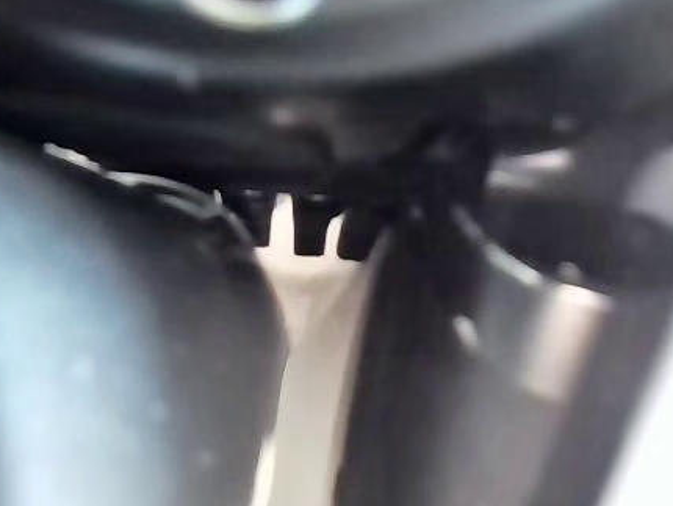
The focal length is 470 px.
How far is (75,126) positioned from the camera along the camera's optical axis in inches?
1.99

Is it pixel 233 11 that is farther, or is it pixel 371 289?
pixel 371 289

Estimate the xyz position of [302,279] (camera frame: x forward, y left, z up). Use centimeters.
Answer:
(8.3, 0.6, -0.5)

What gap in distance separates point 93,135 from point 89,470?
0.042 meters

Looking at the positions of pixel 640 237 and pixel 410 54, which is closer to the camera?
pixel 410 54

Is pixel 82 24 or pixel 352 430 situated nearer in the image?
pixel 82 24

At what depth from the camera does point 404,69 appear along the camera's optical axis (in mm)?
46

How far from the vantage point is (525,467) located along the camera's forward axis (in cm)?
5.2

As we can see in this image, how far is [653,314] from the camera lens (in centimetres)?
7.2

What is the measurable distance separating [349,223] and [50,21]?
4.9cm

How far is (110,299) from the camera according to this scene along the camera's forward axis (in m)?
0.059

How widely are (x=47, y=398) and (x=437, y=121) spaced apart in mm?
58

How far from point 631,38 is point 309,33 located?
33 millimetres

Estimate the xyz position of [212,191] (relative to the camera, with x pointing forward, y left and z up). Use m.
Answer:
(0.065, 0.018, 0.009)

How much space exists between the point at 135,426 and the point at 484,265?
50mm

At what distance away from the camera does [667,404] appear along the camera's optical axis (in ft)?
0.355

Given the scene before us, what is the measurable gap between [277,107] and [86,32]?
0.019m

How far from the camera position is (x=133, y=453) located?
2.30 inches

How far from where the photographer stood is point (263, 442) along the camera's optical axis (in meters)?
0.079

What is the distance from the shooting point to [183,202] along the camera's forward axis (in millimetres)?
69

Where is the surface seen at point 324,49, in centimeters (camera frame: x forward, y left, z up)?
(4.3, 0.1, 1.9)
